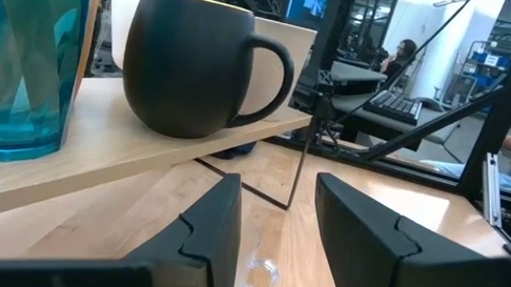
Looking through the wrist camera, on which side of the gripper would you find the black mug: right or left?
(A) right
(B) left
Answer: B
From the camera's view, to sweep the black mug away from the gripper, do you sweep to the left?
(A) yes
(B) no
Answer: A
